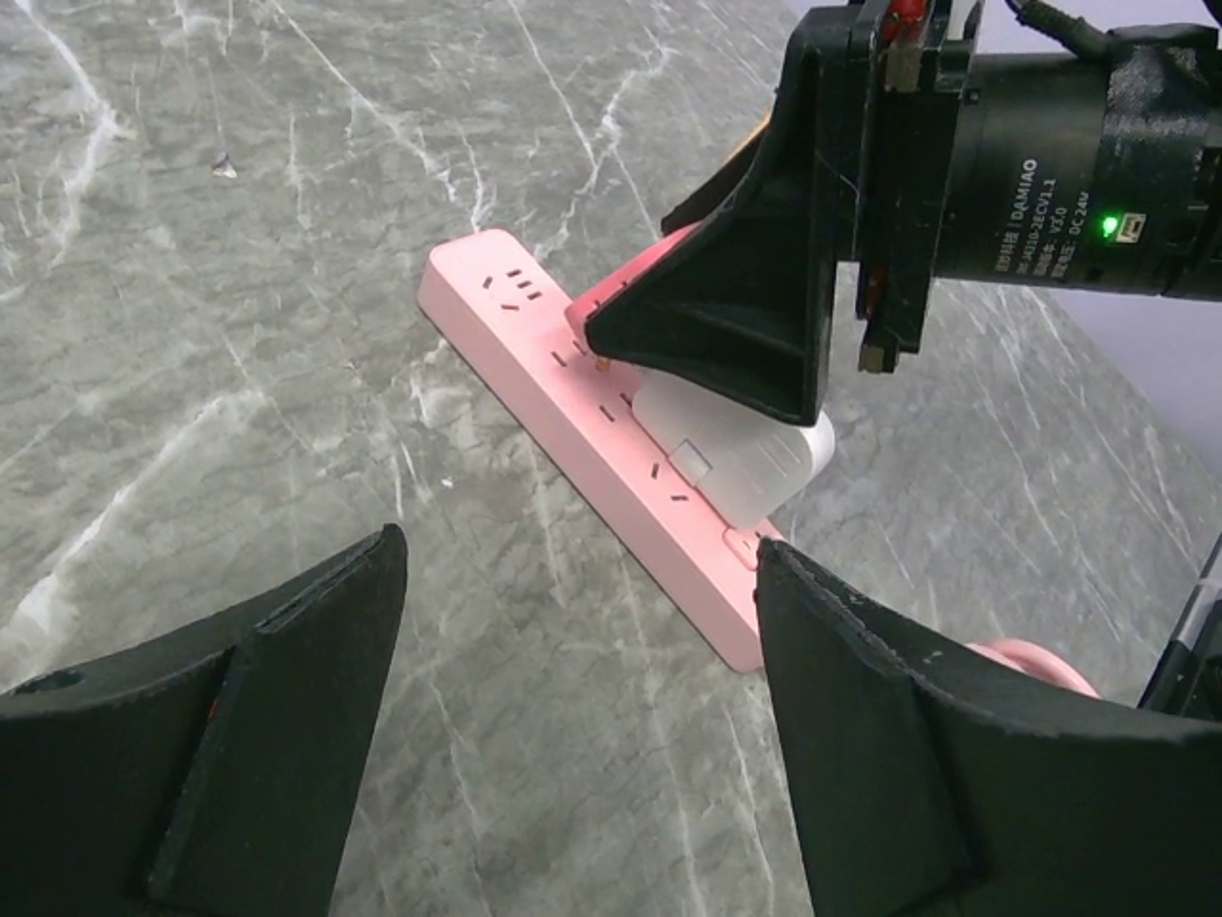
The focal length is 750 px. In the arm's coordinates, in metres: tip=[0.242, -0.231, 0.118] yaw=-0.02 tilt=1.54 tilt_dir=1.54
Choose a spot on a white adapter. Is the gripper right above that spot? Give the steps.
White adapter: at (739, 457)
Where the gripper would land: (432, 712)
Error right in the picture ≈ 0.078 m
Error up in the picture ≈ 0.085 m
Picture right, in the arm's axes = (cos(yaw), sin(yaw)) = (cos(-0.02), sin(-0.02)) = (1.000, -0.020)
Picture up, in the arm's axes = (-sin(yaw), cos(yaw)) = (0.020, 1.000)
Move = error right × picture right + error up × picture up = 0.078 × (1.000, -0.020) + 0.085 × (0.020, 1.000) = (0.080, 0.083) m
Goal = tip + move = (0.242, -0.231) + (0.080, 0.083) = (0.322, -0.148) m
Distance to move = √(0.080² + 0.083²) = 0.115 m
Lined up (within 0.02 m)? 0.115 ≥ 0.02, so no
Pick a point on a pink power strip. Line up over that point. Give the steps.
Pink power strip: at (489, 297)
Where the gripper would land: (432, 712)
Error right in the picture ≈ -0.012 m (measured parallel to the ground, though from here the point appears right of the landing spot)
Error up in the picture ≈ 0.148 m
Picture right, in the arm's axes = (cos(yaw), sin(yaw)) = (cos(-0.02), sin(-0.02)) = (1.000, -0.020)
Picture up, in the arm's axes = (-sin(yaw), cos(yaw)) = (0.020, 1.000)
Move = error right × picture right + error up × picture up = -0.012 × (1.000, -0.020) + 0.148 × (0.020, 1.000) = (-0.009, 0.148) m
Goal = tip + move = (0.242, -0.231) + (-0.009, 0.148) = (0.233, -0.083) m
Distance to move = √((-0.009)² + 0.148²) = 0.148 m
Already lined up (within 0.02 m)? 0.148 ≥ 0.02, so no
